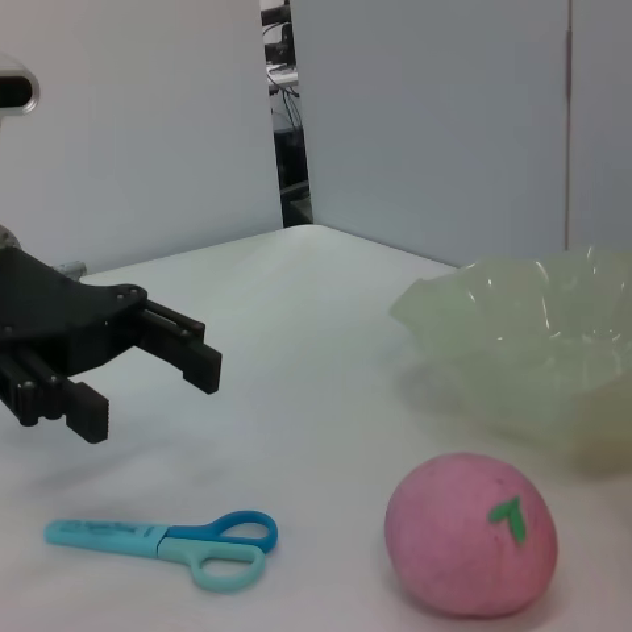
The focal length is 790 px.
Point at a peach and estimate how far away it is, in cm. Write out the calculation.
Location: (470, 533)
Edge pixels: (385, 535), (556, 535)
Size in pixels = 556 - 385 = 171 px
Real size ≈ 6.5 cm
Depth = focal length · real size / size in pixels = 790 · 6.5 / 171 = 30.0 cm
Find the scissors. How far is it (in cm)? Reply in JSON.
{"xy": [169, 540], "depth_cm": 38.5}
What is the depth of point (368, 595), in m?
0.343
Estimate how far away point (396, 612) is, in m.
0.331
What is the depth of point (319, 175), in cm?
92.2
